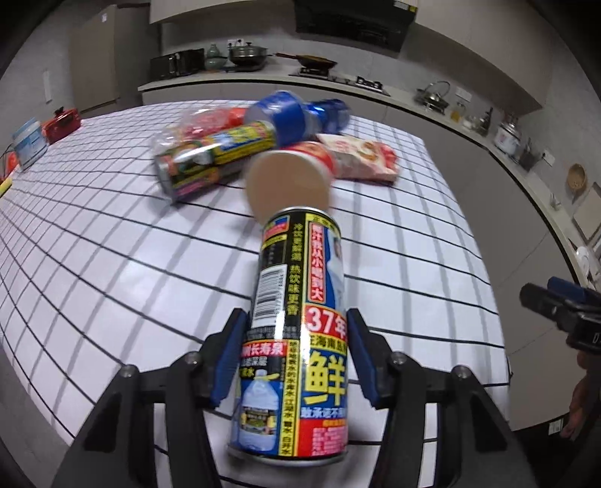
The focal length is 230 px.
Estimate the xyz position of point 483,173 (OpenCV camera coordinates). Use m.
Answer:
(1.417, -0.613, 1.191)

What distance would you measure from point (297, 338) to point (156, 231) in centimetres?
16.6

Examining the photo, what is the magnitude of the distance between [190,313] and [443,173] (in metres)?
1.926

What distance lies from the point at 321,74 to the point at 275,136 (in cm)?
166.9

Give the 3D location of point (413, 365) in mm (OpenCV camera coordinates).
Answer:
(44, 40, 68)

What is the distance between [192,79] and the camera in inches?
50.46

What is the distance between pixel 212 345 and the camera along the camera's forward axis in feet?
0.269

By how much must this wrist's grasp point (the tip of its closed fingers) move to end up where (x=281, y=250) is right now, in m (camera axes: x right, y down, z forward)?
(-0.006, -0.037, -0.012)

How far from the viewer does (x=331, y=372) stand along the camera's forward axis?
8.3 cm

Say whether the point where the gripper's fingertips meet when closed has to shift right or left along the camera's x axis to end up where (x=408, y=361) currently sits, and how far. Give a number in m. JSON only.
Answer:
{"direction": "right", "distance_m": 0.043}

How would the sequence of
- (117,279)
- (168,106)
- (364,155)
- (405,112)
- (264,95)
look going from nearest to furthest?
(117,279), (364,155), (168,106), (405,112), (264,95)

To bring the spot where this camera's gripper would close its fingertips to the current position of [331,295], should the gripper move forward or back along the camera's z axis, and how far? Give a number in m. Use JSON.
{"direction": "back", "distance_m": 0.025}

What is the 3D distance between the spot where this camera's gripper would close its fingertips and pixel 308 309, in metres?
0.036

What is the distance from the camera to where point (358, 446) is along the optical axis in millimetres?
95

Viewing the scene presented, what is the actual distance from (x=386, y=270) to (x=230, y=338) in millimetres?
139

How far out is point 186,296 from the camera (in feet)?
0.480

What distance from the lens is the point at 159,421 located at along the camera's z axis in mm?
91

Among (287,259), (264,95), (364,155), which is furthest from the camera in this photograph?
(264,95)

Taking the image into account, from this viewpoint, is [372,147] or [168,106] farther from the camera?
[168,106]

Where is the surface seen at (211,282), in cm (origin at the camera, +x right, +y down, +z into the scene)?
(-5.8, 1.9, 15.6)

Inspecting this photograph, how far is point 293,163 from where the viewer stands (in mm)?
147

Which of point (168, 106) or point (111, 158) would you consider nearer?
point (111, 158)

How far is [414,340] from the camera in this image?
14.1 cm

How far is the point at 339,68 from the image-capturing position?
1462 mm

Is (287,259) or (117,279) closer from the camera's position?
(287,259)

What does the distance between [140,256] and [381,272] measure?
0.658 feet

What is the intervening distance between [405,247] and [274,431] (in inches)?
7.45
